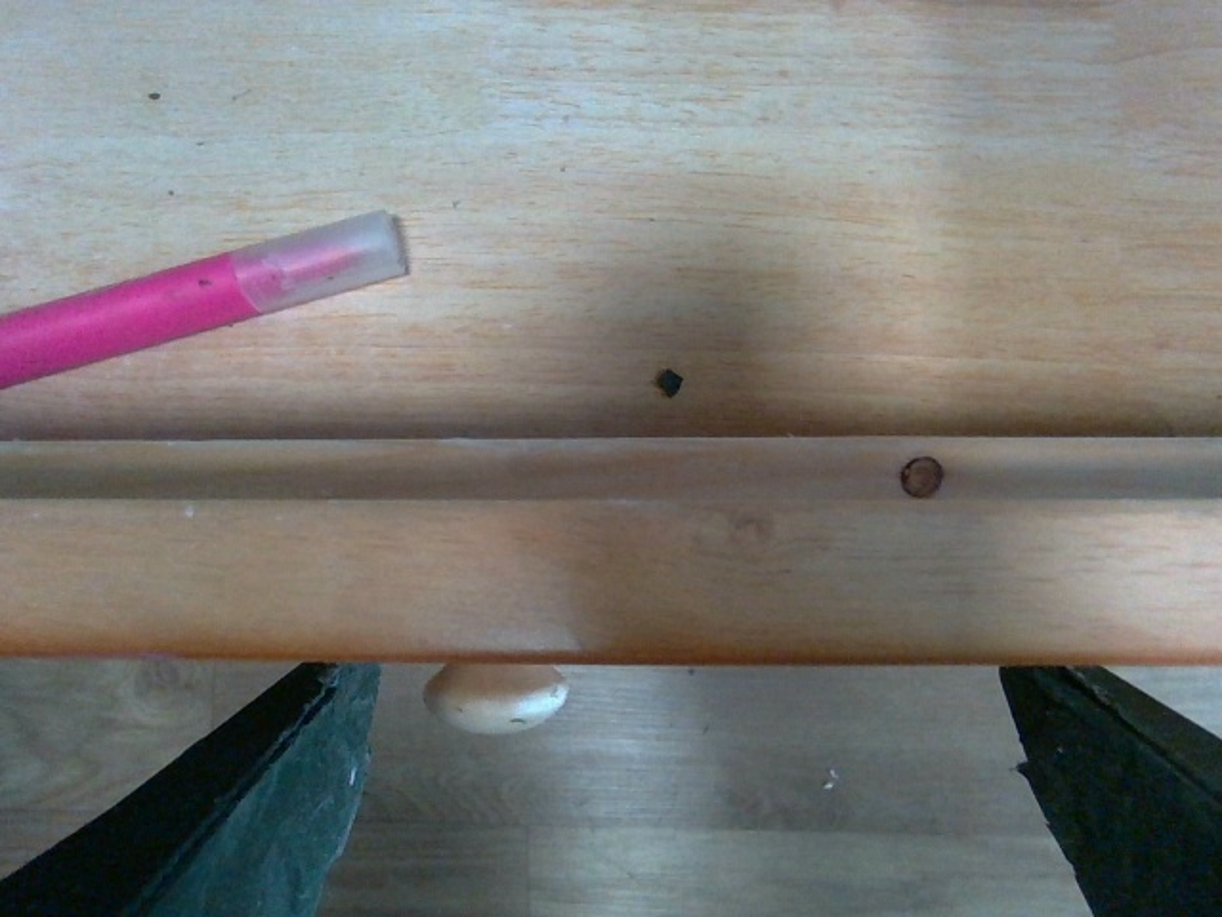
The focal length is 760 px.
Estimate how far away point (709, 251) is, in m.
0.167
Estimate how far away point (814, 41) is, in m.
0.172
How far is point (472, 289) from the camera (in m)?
0.167
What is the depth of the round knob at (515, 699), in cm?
12.8
